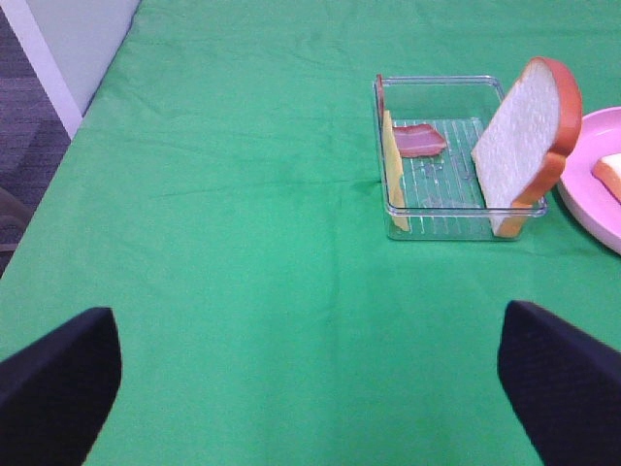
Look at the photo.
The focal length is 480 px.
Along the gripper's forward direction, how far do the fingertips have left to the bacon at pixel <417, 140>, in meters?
0.408 m
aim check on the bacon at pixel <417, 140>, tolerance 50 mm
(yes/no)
no
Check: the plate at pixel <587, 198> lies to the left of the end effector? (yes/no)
no
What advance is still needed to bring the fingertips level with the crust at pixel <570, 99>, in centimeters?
26.0 cm
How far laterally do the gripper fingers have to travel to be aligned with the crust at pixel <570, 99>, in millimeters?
197 mm right
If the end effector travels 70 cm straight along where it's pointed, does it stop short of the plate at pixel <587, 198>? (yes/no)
no
